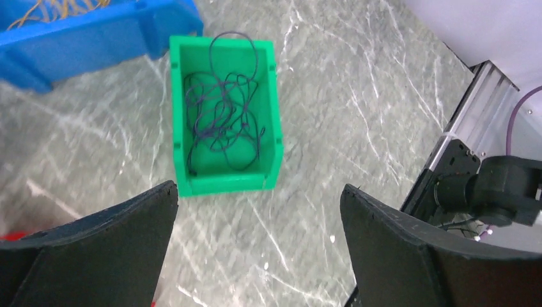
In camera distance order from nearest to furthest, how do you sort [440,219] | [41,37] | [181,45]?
1. [41,37]
2. [181,45]
3. [440,219]

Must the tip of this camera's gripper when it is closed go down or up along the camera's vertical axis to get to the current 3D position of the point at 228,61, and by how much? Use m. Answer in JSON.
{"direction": "up", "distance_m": 0.137}

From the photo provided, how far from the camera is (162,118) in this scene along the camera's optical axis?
1.200 ft

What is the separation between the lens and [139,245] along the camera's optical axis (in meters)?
0.105

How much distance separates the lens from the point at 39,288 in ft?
0.199

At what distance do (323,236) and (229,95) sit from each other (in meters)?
0.246

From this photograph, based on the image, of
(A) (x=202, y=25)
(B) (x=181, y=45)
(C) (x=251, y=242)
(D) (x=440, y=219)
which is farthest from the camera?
(D) (x=440, y=219)

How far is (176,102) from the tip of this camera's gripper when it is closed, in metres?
0.190

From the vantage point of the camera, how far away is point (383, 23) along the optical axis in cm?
48.6

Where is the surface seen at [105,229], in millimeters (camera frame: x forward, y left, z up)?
(84, 50, -23)

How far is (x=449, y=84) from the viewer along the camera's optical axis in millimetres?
511

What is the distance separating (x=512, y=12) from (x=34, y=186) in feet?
2.429

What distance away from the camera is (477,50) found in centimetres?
53.5

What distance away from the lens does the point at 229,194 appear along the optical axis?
37.8 cm

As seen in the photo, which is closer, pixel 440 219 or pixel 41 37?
pixel 41 37

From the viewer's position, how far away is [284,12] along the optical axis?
17.11 inches

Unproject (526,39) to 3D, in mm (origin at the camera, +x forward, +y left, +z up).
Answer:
(472, -442, 199)

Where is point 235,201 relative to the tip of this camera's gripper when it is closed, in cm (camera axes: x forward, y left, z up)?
(22.9, 4.2, -4.6)

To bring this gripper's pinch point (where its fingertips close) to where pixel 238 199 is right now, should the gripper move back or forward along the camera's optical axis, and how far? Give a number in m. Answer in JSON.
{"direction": "forward", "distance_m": 0.231}

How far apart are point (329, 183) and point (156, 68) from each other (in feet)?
0.971

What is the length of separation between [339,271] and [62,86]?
44.8cm

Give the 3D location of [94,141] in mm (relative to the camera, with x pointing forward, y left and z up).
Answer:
(341, 219, 18)

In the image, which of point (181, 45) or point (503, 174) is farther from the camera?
point (503, 174)

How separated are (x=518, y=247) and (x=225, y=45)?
0.616m

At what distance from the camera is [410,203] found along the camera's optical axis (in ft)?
1.490

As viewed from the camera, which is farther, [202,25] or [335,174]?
[335,174]

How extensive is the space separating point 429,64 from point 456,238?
1.717 feet
